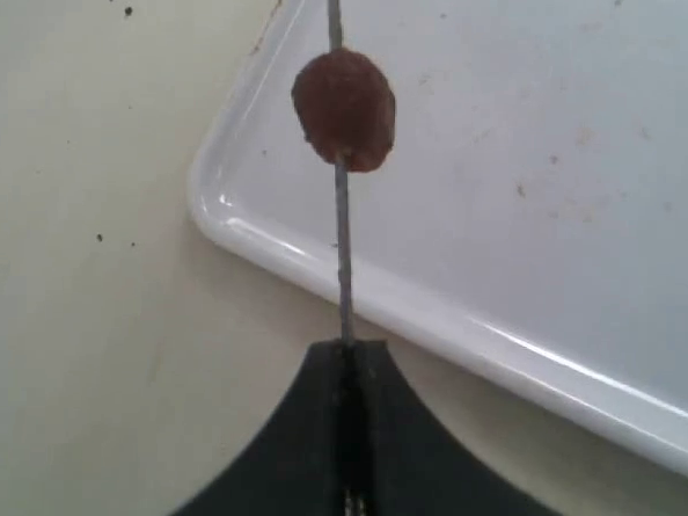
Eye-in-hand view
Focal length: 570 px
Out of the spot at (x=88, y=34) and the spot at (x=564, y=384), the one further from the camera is the spot at (x=88, y=34).
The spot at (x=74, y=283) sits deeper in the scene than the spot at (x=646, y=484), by 0.091 m.
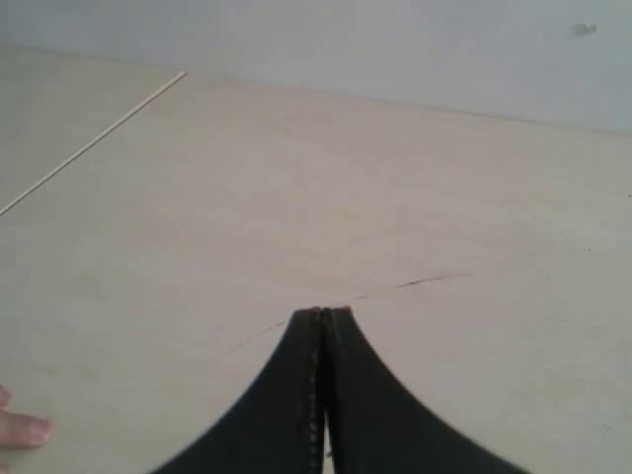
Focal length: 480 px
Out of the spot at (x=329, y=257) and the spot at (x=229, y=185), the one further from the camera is the spot at (x=229, y=185).
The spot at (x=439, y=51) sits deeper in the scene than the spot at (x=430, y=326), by 0.258 m.
